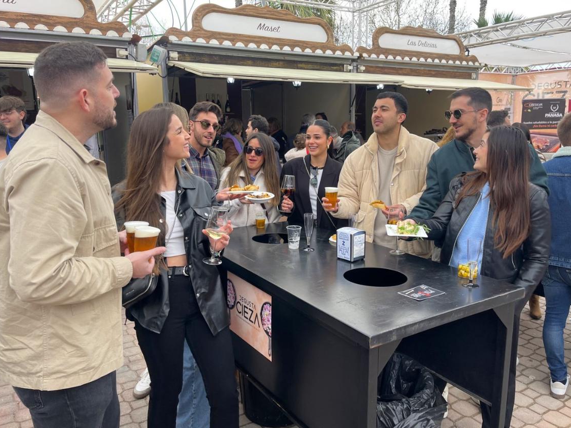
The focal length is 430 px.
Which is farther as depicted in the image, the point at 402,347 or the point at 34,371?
the point at 402,347

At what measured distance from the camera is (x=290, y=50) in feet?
26.1

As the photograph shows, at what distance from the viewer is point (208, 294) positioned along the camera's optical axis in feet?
6.81

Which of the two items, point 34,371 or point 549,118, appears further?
point 549,118

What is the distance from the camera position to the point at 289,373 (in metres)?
2.18

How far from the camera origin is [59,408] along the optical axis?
4.64 feet

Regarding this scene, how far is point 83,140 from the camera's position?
1.49 m

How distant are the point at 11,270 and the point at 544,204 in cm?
249

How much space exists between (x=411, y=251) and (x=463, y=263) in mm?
772

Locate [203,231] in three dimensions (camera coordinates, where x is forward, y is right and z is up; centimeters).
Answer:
(205, -39, -8)

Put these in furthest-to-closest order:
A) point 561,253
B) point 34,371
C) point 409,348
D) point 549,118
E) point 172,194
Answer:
1. point 549,118
2. point 561,253
3. point 409,348
4. point 172,194
5. point 34,371

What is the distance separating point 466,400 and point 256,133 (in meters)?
2.48

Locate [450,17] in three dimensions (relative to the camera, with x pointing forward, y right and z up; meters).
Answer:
(24.11, 9.18, 10.97)

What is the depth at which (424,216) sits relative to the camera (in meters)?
2.98

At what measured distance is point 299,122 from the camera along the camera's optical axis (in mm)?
10869

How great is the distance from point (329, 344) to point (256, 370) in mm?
778

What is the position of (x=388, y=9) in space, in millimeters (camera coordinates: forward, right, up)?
(22980, 5478, 10839)

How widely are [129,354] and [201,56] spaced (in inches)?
199

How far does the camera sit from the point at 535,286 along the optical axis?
2.37 meters

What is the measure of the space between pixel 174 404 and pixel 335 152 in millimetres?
5796

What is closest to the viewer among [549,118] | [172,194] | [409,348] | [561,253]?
[172,194]

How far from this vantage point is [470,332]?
7.11 feet

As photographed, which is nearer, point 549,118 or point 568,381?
point 568,381
